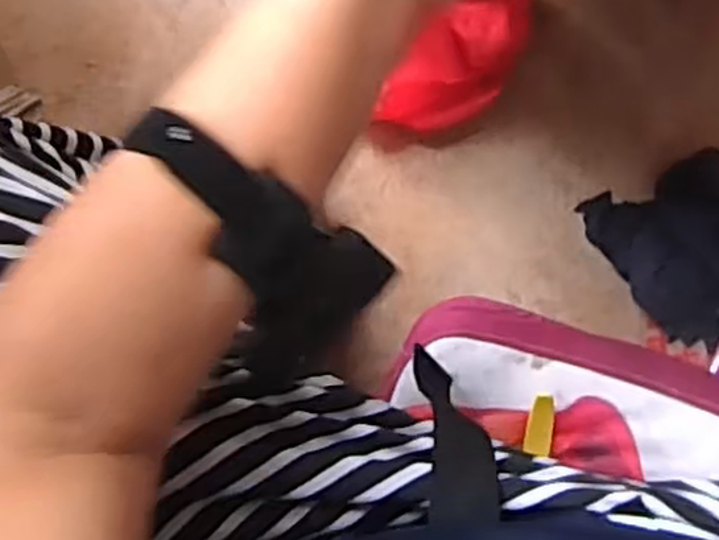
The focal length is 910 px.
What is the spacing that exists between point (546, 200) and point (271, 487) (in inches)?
18.77

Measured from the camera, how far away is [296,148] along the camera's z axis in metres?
0.317

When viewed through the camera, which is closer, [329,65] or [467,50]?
[329,65]

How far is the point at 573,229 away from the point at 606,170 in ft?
0.200

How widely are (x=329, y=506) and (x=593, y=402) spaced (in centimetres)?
20.0

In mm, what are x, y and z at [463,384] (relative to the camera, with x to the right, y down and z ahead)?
(61, 67, 529)

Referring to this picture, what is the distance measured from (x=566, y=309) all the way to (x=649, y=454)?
0.294 meters

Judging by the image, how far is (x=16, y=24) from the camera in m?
0.846

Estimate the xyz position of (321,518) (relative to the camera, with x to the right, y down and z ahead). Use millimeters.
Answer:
(-17, 110, 404)

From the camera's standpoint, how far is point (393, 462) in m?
0.407

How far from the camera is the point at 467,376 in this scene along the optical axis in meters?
0.530

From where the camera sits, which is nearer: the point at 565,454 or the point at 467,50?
the point at 565,454

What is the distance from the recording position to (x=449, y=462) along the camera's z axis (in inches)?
16.25

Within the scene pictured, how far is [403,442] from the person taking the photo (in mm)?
414

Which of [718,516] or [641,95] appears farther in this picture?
[641,95]

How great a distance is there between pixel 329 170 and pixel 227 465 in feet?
0.456

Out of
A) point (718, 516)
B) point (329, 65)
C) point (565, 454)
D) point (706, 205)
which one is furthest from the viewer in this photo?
point (706, 205)

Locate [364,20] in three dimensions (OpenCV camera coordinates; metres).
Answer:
(0.002, -0.089, 0.327)

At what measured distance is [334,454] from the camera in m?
0.402

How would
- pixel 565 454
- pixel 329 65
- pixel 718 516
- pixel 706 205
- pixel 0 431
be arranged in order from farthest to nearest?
pixel 706 205 → pixel 565 454 → pixel 718 516 → pixel 329 65 → pixel 0 431

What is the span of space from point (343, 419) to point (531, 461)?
0.102 meters

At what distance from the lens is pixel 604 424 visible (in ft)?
1.736

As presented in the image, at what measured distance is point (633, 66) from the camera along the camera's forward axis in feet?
2.650
